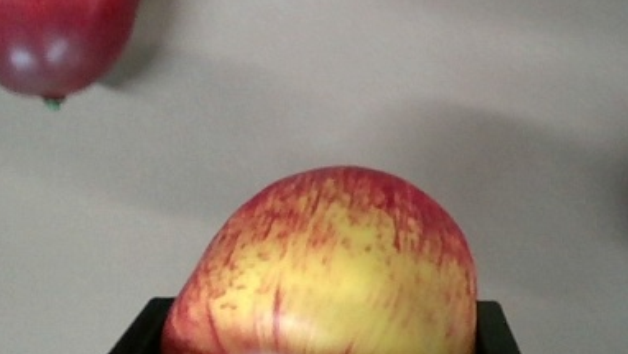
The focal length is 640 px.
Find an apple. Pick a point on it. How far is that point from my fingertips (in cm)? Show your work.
Where the fingertips would meet: at (323, 347), depth ≈ 16.4 cm
Apple: at (319, 333), depth ≈ 11.9 cm
Ahead = object depth - fingertip depth = 11.9 - 16.4 = -4.5 cm
Right of the fingertips ≈ 0.2 cm
Down from the fingertips ≈ -2.0 cm
Straight-line distance = √(ahead² + right² + down²) = √((-4.5)² + 0.2² + (-2.0)²) = 4.9 cm
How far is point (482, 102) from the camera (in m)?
0.248
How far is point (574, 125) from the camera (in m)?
0.246
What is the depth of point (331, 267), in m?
0.124
